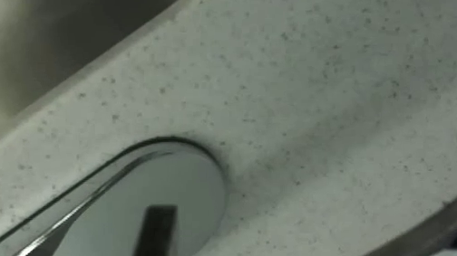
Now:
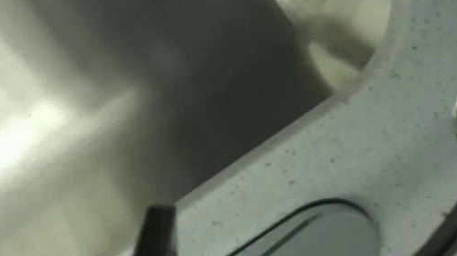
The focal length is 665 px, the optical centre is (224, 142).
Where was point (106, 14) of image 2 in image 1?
out of view
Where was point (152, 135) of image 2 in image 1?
out of view
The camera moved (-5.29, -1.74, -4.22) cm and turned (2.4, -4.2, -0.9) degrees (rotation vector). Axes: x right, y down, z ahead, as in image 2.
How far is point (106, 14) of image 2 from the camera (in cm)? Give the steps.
Match in image 1: out of view, so can't triangulate
Depth ≈ 39.1 cm
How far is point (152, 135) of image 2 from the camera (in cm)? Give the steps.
Match in image 1: out of view, so can't triangulate
Depth ≈ 40.7 cm
